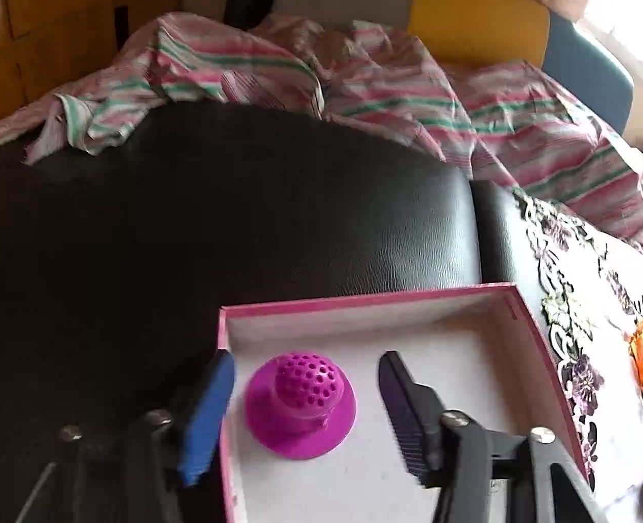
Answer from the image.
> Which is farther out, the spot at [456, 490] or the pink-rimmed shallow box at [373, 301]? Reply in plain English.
That would be the pink-rimmed shallow box at [373, 301].
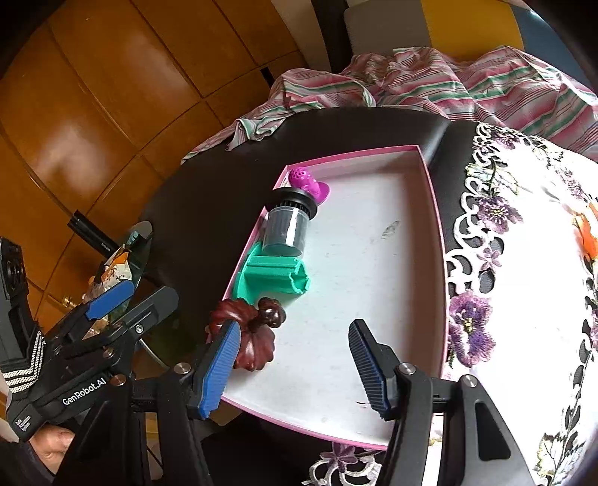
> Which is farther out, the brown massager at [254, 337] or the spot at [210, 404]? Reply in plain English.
That would be the brown massager at [254, 337].
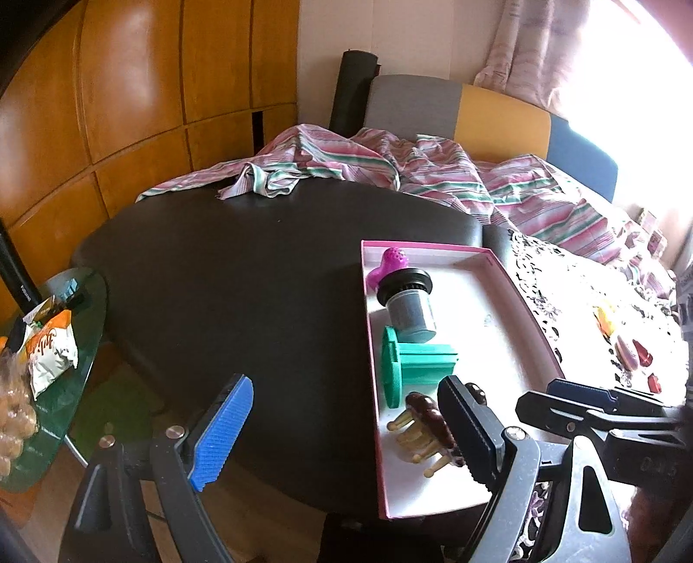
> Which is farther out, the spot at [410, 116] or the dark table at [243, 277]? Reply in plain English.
That would be the spot at [410, 116].
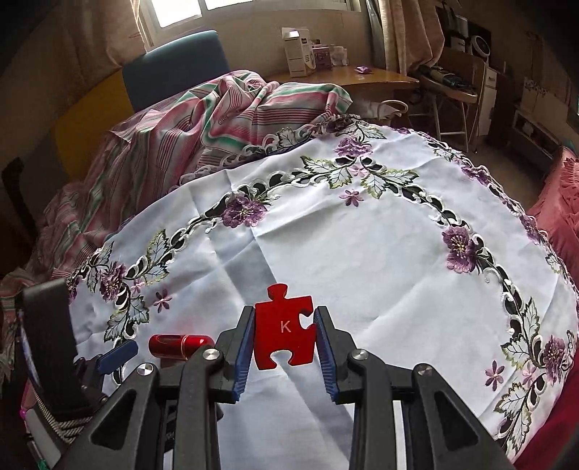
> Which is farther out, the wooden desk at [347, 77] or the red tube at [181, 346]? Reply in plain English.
That would be the wooden desk.
